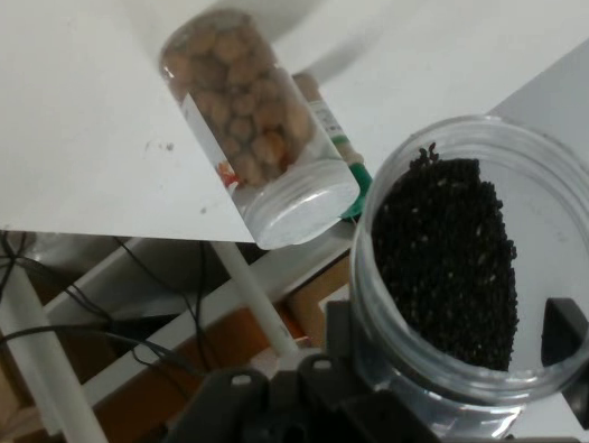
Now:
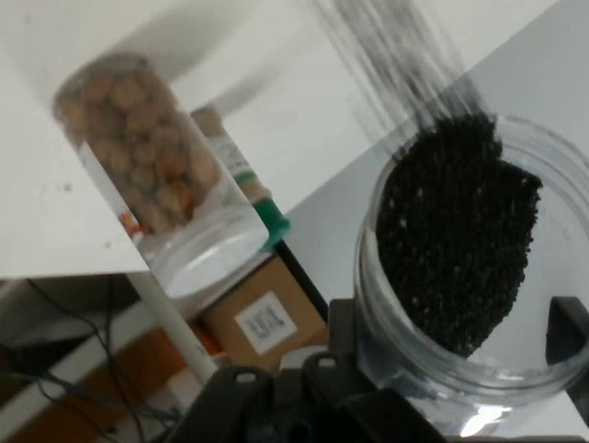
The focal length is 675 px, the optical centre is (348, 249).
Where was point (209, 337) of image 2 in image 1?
[293, 320]
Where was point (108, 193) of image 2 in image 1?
[207, 144]
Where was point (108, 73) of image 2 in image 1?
[212, 28]
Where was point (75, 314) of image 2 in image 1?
[169, 291]
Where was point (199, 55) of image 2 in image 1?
[300, 16]
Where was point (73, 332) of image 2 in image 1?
[167, 311]
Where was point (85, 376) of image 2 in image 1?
[179, 345]
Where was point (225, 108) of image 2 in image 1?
[322, 75]
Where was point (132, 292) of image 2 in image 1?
[223, 271]
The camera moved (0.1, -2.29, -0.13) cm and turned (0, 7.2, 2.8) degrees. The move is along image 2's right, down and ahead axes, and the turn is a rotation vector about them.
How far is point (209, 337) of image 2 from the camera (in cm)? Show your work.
Match in image 1: (293, 320)
Lens distortion: small
With the camera's turn undone = (293, 320) rotated by (0, -7.2, -2.8) degrees = (210, 326)
Parallax in y = 326 - 337 = -11 px
Pixels from centre = 326 - 249 = 77 px
Depth = (focal length * move down - pixels from centre * move ahead) / parallax = (675 * (-2.29) - 77 * (-0.13)) / (-11) = (-1545.75 - (-10.01)) / (-11) = -1535.74 / (-11) = 139.6 cm
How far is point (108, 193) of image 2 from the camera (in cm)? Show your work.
Match in image 1: (207, 144)
Lens distortion: small
With the camera's turn undone = (207, 144) rotated by (0, -7.2, -2.8) degrees = (110, 150)
Parallax in y = 150 - 193 = -43 px
Pixels from centre = 150 - 249 = -99 px
Depth = (focal length * move down - pixels from centre * move ahead) / parallax = (675 * (-2.29) - (-99) * (-0.13)) / (-43) = (-1545.75 - 12.87) / (-43) = -1558.62 / (-43) = 36.2 cm
